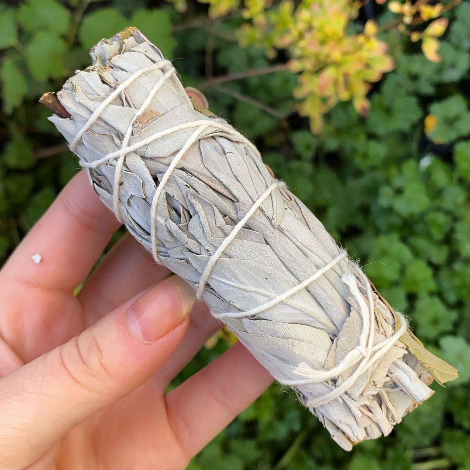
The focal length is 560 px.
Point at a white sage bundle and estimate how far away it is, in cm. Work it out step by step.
Position in the image: (242, 242)
Edge pixels: (84, 70), (403, 414)
Size in the image = √((403 - 84)² + (414 - 70)²) = 469 px
True size ≈ 10.0 cm
Distance from the camera = focal length · true size / size in the image = 560 · 10.0 / 469 = 11.9 cm
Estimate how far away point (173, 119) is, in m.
0.119
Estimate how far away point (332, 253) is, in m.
0.125
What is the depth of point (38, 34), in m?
0.168
